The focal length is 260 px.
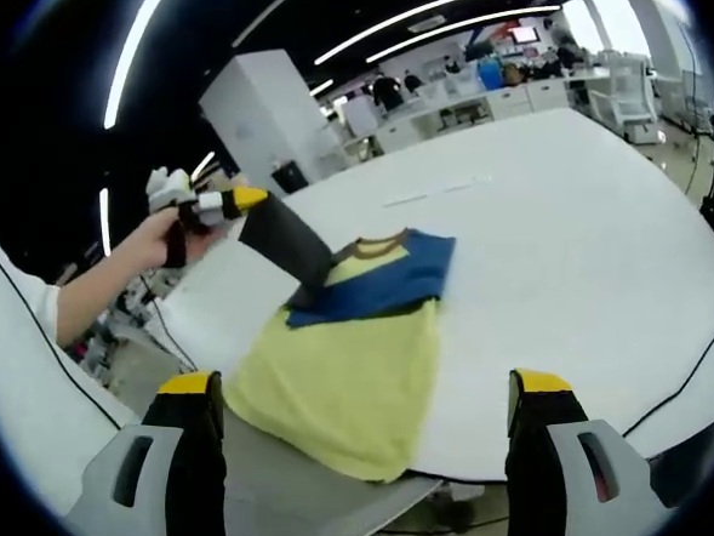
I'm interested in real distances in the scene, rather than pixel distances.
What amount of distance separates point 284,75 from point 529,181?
3598 mm

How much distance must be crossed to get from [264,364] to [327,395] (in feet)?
0.547

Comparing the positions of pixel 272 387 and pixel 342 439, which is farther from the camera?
pixel 272 387

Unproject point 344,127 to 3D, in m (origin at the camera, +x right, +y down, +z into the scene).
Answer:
(-0.145, -1.569, 2.585)

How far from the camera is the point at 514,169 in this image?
19.55 inches

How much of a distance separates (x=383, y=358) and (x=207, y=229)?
1.003 feet

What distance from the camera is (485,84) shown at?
5.633 feet

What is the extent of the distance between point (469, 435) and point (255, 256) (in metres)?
0.937

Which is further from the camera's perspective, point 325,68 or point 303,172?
point 325,68

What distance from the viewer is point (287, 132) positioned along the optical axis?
8.871 ft

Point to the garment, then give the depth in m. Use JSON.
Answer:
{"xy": [344, 370], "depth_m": 0.326}

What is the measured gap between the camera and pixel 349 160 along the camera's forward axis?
3.394 metres

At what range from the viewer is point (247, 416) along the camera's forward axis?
338 mm

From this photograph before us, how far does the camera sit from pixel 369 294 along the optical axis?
0.424 m

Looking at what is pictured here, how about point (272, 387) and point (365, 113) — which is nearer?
point (272, 387)

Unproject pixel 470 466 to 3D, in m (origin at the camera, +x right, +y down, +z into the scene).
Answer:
(0.099, 0.177, 0.161)

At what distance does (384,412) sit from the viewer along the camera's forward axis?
25.1cm

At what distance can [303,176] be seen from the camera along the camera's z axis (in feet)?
9.542
